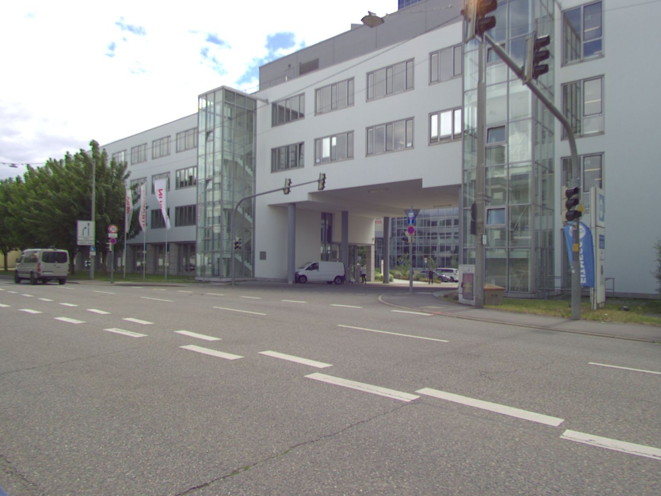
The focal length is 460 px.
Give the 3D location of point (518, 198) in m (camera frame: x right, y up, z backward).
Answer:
(9.66, 2.48, -23.35)

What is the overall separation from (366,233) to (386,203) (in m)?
5.93

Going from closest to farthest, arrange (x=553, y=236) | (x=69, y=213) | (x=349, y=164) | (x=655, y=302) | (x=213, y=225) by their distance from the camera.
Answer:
1. (x=655, y=302)
2. (x=553, y=236)
3. (x=349, y=164)
4. (x=213, y=225)
5. (x=69, y=213)

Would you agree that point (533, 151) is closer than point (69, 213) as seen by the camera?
Yes

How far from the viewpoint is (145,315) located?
35.0ft

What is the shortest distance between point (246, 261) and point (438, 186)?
16.0 meters

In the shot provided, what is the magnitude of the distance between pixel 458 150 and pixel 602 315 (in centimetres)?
1669

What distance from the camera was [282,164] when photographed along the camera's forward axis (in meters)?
39.0

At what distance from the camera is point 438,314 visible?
1183cm

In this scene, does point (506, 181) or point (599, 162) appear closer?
point (506, 181)

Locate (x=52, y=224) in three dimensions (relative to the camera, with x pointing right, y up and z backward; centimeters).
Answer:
(-2479, 202, -4146)

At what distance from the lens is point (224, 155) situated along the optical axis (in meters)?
34.7

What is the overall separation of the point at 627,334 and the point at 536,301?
6.54 m

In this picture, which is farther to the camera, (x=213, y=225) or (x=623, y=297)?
(x=213, y=225)

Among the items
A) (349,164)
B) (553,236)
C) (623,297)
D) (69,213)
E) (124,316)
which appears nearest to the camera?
(124,316)

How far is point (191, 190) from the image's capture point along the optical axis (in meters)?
44.8

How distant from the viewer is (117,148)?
181ft

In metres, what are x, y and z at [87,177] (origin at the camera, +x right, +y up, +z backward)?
(-21.90, 6.20, -41.75)

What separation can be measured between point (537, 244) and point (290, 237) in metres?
20.5

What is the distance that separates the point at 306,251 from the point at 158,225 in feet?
58.3

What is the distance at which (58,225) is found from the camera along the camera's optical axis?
41665 mm

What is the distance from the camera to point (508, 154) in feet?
66.8

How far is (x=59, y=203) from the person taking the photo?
1573 inches
